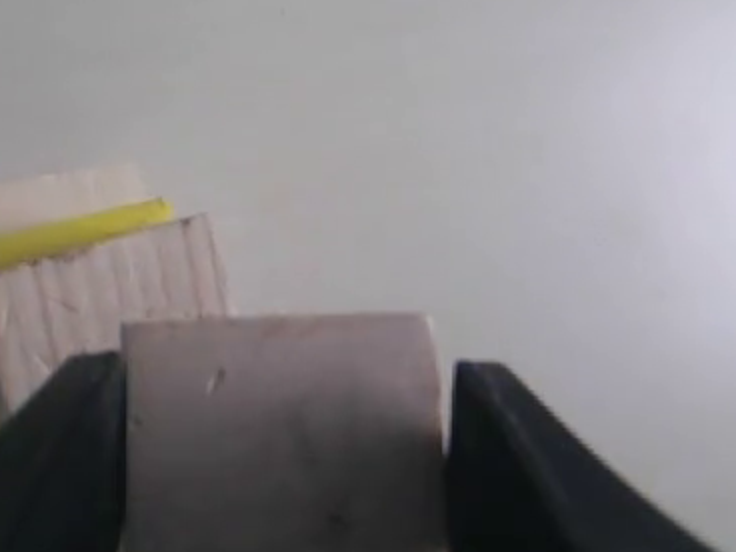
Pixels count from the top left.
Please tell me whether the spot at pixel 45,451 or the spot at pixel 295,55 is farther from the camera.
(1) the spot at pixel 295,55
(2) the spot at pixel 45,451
(1) the spot at pixel 295,55
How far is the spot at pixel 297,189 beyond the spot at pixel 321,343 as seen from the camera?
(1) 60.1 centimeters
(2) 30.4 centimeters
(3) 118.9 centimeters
(2) 30.4 centimeters
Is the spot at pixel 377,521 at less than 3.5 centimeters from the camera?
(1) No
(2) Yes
(1) No
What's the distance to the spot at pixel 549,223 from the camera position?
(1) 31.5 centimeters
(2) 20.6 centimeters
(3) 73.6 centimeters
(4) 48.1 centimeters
(4) 48.1 centimeters
